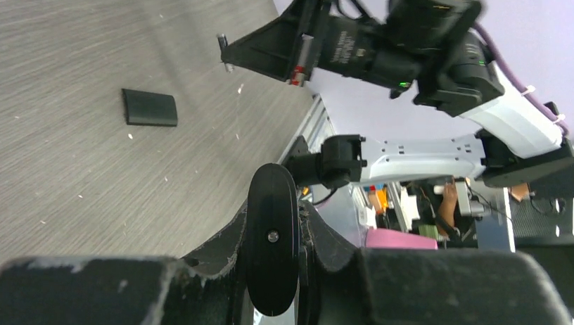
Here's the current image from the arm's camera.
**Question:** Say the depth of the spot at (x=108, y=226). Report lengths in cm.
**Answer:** Around 28.4 centimeters.

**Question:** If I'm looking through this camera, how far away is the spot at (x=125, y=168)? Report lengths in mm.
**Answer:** 309 millimeters or so.

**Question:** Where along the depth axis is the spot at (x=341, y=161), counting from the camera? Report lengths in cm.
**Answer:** Maybe 50.9 centimeters.

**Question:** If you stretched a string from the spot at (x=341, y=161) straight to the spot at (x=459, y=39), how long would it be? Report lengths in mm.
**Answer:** Somewhere around 265 millimeters.

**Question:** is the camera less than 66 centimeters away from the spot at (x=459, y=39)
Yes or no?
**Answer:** yes

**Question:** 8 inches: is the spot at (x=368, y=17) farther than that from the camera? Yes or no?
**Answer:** yes

